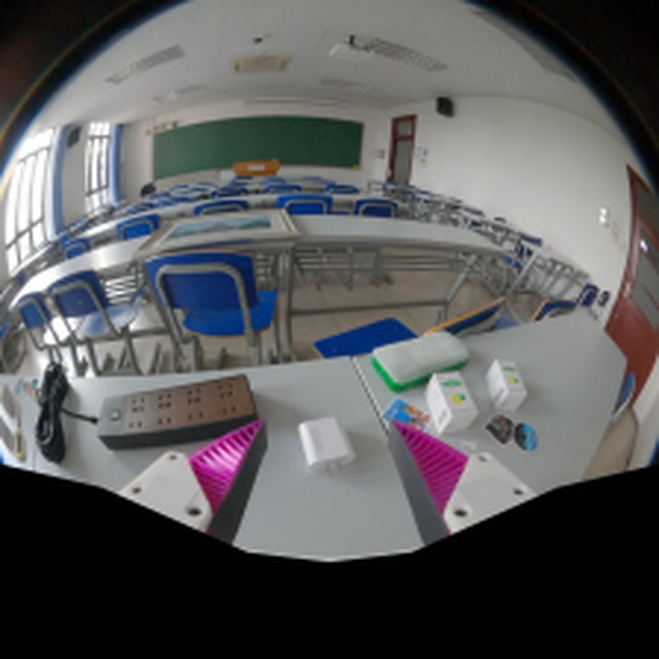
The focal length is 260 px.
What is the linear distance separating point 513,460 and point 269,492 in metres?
0.316

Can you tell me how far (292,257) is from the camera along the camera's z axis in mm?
1103

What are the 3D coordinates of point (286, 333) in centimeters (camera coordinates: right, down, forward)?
(-24.9, 3.1, 147.5)

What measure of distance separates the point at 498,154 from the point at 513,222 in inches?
45.84

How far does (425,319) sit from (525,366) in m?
1.655

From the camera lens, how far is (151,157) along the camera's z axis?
407.9 cm

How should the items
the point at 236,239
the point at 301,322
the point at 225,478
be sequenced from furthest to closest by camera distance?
the point at 301,322 > the point at 236,239 > the point at 225,478

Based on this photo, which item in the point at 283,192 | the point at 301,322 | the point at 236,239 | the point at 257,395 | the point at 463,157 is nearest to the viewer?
the point at 257,395

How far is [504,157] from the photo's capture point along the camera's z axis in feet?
8.197

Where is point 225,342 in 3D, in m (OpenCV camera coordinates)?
(-0.666, 0.090, 1.544)

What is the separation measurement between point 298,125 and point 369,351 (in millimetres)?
6673

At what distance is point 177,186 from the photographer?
10.597ft

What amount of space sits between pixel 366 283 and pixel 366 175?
564.6 centimetres

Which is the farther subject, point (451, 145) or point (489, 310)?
point (451, 145)

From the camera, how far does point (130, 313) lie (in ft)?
3.161

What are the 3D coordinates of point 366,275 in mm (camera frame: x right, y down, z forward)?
(367, -540, 2550)

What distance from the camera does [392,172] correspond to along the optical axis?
223.33 inches

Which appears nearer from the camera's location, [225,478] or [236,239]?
[225,478]

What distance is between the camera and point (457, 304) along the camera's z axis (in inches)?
92.17

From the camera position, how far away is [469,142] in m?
3.060

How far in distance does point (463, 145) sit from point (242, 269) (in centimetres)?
481.2

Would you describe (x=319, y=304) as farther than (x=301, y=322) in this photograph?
Yes

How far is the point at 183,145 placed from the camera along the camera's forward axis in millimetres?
4280
